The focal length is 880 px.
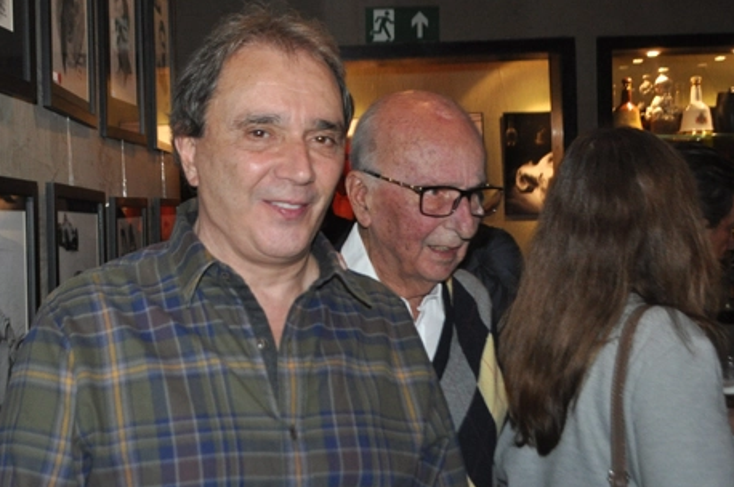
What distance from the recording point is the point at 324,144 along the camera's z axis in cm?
137

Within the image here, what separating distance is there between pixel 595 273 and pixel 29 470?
3.37 feet

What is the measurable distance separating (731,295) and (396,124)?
4520 mm

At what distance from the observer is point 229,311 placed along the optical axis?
131cm

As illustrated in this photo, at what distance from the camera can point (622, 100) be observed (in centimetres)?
585

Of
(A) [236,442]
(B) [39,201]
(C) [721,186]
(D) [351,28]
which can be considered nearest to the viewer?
(A) [236,442]

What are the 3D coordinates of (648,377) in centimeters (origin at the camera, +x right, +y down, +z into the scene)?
(46, 22, 152)

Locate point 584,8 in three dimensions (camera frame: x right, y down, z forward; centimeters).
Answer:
(136, -149, 570)

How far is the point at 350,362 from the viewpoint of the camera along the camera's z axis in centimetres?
140

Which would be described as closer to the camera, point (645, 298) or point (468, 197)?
point (645, 298)

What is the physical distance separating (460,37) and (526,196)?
1.30 meters

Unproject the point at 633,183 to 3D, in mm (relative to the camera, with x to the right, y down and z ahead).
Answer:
(486, -112, 1685)

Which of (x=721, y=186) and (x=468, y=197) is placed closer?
(x=468, y=197)

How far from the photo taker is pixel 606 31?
5.71 metres

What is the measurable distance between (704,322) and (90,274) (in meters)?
1.06

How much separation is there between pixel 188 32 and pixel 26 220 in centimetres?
421

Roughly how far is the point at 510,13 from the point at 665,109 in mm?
1169

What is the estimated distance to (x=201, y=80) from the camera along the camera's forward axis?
1.38m

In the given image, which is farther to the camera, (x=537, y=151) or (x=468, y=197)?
(x=537, y=151)

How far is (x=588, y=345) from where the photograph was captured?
5.20 feet

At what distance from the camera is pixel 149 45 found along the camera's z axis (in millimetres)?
3014

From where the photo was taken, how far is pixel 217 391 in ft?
4.09

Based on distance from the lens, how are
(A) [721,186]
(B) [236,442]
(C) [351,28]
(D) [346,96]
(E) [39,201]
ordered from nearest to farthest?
1. (B) [236,442]
2. (D) [346,96]
3. (E) [39,201]
4. (A) [721,186]
5. (C) [351,28]
